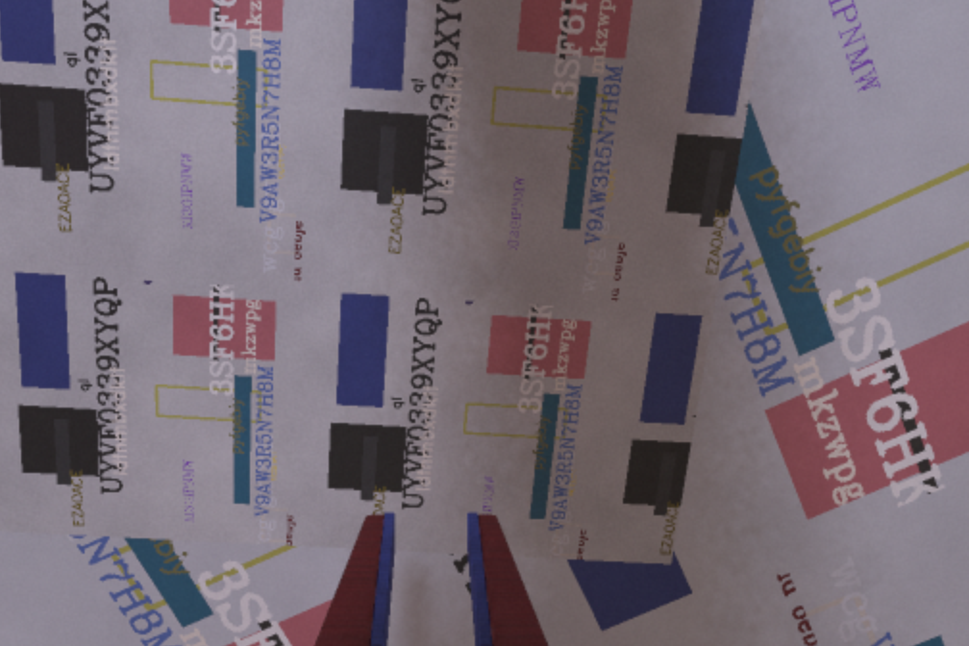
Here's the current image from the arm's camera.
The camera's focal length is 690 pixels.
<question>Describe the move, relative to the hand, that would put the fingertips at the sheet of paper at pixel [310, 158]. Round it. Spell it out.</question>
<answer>left: three centimetres; up: seven centimetres; forward: seven centimetres</answer>
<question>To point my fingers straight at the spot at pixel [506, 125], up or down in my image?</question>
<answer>up</answer>
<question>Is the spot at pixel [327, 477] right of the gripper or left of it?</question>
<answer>left</answer>
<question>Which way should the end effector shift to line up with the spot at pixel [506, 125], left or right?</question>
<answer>right</answer>
